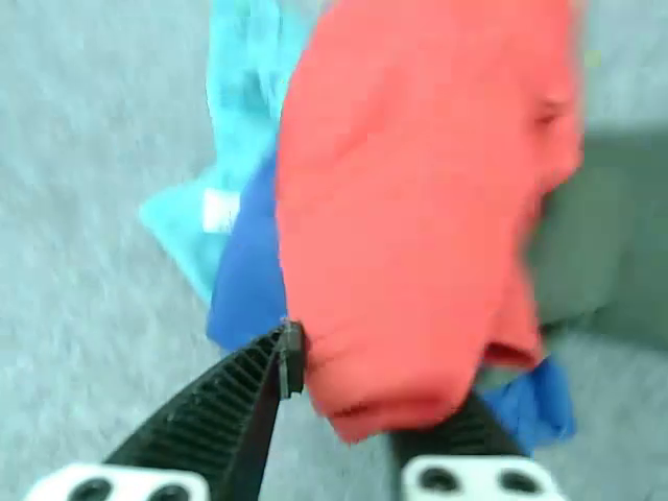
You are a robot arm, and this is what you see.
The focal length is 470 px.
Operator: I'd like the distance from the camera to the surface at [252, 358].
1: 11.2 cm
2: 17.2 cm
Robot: 1: 11.2 cm
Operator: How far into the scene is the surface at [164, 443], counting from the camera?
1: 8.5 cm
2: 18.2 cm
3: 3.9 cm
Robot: 1: 8.5 cm
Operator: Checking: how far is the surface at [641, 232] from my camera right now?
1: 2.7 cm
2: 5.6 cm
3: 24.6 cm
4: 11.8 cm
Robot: 3: 24.6 cm
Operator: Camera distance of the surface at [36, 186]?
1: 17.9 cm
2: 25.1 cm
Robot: 2: 25.1 cm
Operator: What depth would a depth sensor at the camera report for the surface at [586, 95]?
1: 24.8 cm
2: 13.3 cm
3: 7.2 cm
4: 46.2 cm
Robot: 1: 24.8 cm
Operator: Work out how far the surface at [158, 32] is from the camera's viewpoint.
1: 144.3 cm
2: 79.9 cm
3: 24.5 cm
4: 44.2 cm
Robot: 3: 24.5 cm
